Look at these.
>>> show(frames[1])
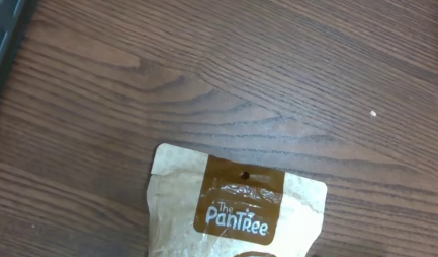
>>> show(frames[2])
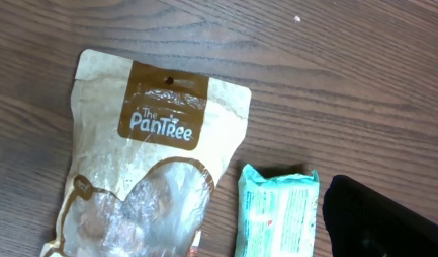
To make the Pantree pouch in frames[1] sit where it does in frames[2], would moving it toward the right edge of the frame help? no
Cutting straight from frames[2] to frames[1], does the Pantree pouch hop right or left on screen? right
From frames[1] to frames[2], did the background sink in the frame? no
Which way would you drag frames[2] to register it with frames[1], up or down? down
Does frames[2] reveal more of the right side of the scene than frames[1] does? yes
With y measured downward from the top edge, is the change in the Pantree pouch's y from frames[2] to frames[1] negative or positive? positive
